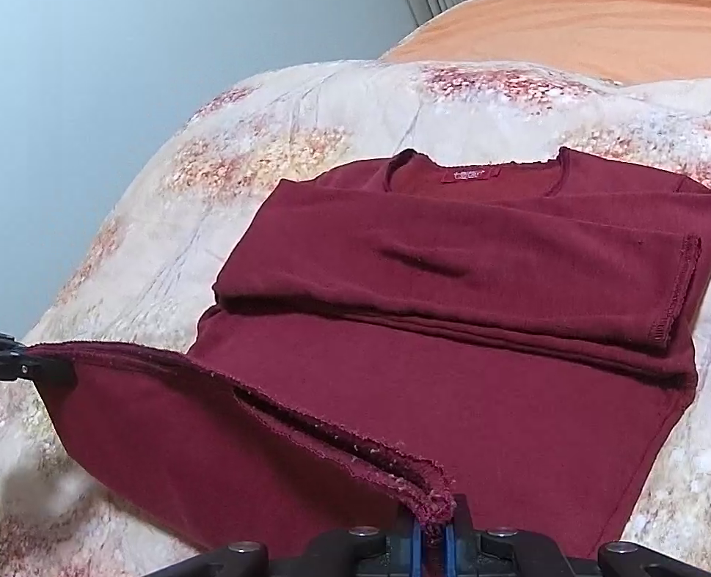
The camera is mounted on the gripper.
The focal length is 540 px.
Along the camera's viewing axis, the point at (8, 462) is 51 centimeters out.
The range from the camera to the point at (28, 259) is 133 centimeters.
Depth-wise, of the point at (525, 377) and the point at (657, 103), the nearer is the point at (525, 377).
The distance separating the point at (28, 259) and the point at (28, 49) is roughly 59 centimeters.
